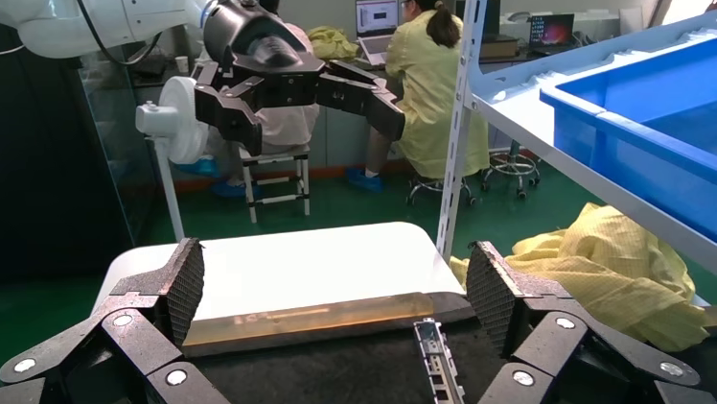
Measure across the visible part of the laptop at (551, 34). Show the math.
Physical span ≈ 25.5 cm
Edge pixels: (530, 34), (571, 34)
Apparent span = 571 − 530 = 41 px
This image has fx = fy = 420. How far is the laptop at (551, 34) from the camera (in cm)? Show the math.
Depth = focal length × physical span ÷ apparent span = 420 × 25.5 ÷ 41 = 261.2 cm
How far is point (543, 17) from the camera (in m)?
2.701
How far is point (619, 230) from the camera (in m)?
0.669
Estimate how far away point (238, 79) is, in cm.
32.6
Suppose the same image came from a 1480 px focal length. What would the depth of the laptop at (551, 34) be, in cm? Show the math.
Depth = focal length × physical span ÷ apparent span = 1480 × 25.5 ÷ 41 = 920.5 cm
